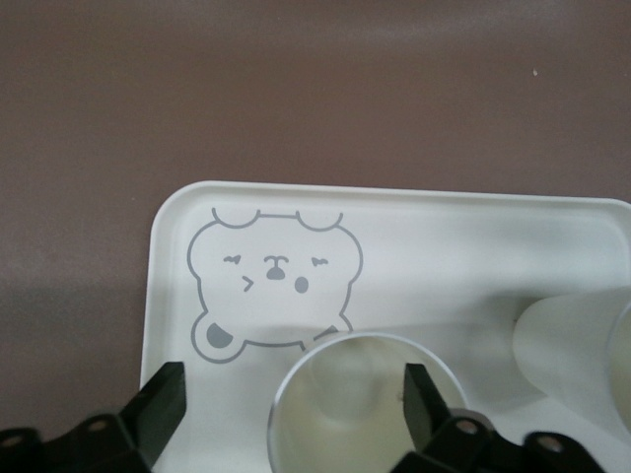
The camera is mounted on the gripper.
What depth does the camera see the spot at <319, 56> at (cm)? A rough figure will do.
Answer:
25 cm.
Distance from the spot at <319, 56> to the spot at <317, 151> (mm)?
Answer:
64 mm.
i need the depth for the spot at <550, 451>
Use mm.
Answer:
93 mm.
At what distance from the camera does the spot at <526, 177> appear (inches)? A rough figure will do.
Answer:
10 in.
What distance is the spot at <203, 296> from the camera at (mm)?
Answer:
222 mm.
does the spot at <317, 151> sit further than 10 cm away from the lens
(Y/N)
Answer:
Y.
